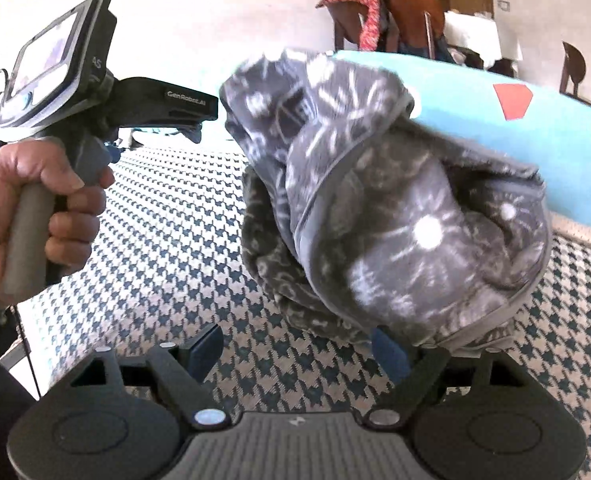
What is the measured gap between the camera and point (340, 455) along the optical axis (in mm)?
43

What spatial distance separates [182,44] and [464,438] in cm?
159.6

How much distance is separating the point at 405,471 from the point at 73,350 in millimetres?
272

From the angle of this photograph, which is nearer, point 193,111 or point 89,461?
point 89,461

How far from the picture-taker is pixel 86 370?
65 mm

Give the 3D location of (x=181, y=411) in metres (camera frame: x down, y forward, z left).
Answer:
(0.038, 0.055, 0.026)

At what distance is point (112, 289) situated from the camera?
0.248 metres

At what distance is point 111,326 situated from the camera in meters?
0.212

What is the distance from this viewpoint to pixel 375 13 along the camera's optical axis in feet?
3.607

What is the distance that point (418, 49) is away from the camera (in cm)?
113.6

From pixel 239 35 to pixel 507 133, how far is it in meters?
1.476

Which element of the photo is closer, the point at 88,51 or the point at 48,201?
the point at 88,51

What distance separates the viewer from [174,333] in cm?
20.2

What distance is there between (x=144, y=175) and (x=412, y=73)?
446 millimetres

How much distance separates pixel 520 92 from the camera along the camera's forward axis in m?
0.261

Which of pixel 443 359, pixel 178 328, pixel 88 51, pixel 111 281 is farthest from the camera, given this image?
pixel 111 281

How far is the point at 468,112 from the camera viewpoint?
315mm

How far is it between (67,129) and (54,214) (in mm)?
57

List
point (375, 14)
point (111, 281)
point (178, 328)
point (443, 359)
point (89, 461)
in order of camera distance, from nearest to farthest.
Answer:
point (89, 461) → point (443, 359) → point (178, 328) → point (111, 281) → point (375, 14)

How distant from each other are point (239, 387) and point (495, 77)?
0.435m

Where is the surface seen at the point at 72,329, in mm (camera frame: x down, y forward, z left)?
(80, 211, 211)

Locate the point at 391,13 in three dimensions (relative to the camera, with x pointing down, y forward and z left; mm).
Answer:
(-1124, 1081, -464)

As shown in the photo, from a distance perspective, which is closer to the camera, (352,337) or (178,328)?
(352,337)
